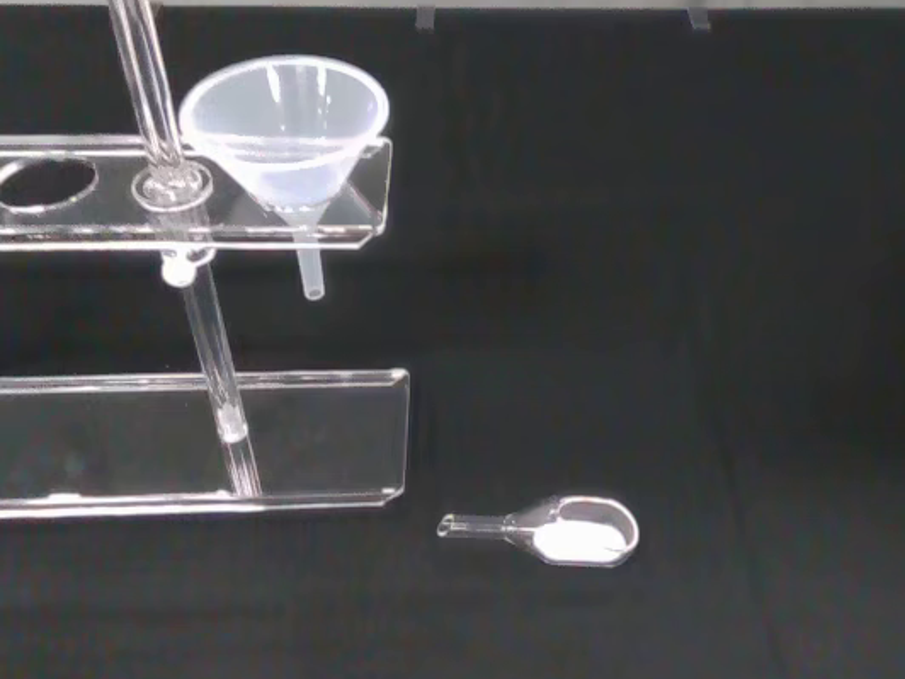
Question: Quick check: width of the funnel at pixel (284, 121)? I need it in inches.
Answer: 3.1 inches

